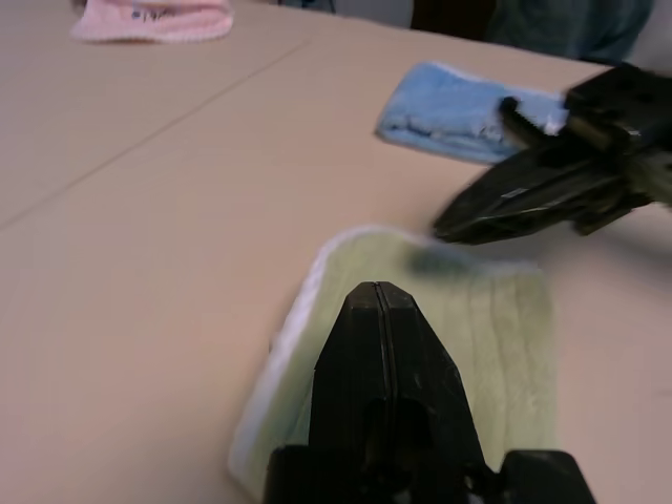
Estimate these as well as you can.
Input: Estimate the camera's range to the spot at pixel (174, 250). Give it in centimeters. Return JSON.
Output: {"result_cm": 28.1}
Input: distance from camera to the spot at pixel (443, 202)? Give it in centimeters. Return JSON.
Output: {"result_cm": 33.2}
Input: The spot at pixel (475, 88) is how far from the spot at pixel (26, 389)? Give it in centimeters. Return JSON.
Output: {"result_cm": 43.7}
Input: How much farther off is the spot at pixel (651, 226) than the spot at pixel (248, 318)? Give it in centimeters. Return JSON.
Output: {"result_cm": 7.8}
